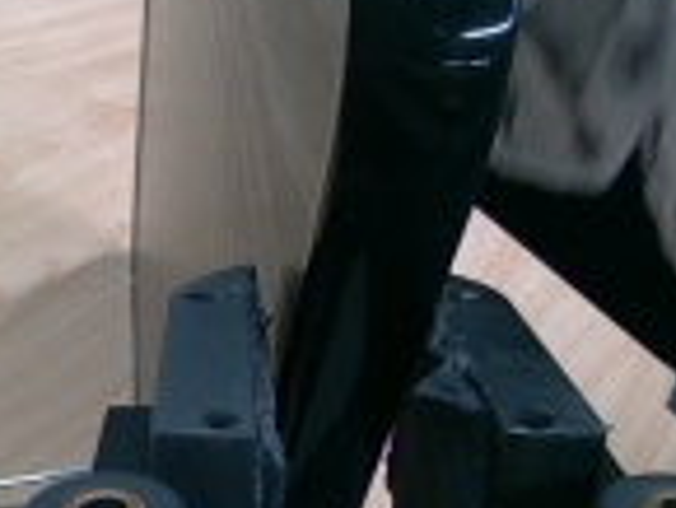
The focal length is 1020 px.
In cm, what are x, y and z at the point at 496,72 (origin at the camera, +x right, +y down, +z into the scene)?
(1.2, -1.4, 8.1)

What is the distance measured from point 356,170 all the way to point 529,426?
0.080ft

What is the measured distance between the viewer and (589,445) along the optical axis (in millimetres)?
80

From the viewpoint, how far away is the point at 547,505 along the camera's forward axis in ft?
0.264

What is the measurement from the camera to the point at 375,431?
92 mm

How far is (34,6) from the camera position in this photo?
1.899ft

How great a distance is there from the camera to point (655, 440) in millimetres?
570

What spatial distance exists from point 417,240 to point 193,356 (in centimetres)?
2.3

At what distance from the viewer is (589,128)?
0.184m

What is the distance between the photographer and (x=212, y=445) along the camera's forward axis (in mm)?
78

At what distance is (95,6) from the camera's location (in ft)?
2.006

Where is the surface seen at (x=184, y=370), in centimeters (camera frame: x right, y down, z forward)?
(-1.4, 1.0, 8.9)

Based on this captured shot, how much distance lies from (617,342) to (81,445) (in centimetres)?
36.5

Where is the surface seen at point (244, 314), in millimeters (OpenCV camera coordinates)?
(-9, 6, 101)

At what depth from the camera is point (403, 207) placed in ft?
0.273

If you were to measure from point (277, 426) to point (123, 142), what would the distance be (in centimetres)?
45.3
